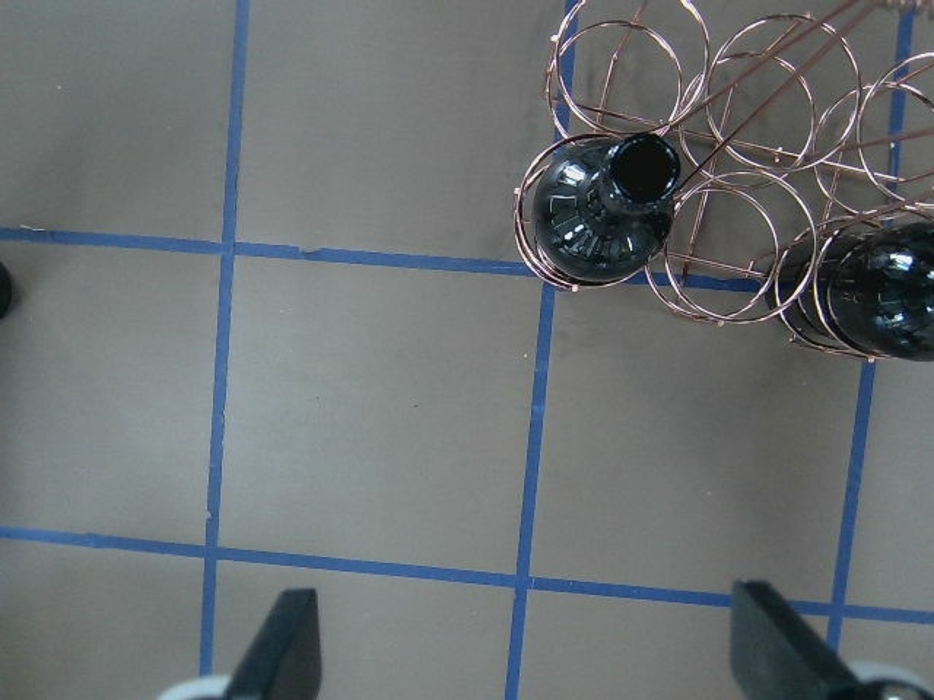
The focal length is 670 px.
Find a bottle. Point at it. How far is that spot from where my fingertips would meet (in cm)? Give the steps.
Where the fingertips would meet: at (521, 599), depth ≈ 16.0 cm
Bottle: at (604, 193), depth ≈ 26.0 cm
Forward = object depth − fingertip depth = 26.0 − 16.0 = 10.0 cm
Right of the fingertips ≈ 3.9 cm
Down from the fingertips ≈ -11.9 cm
Straight-line distance = √(forward² + right² + down²) = √(10.0² + 3.9² + (-11.9)²) = 16.0 cm
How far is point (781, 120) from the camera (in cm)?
48.6
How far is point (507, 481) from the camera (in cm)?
51.6
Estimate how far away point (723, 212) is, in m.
0.49
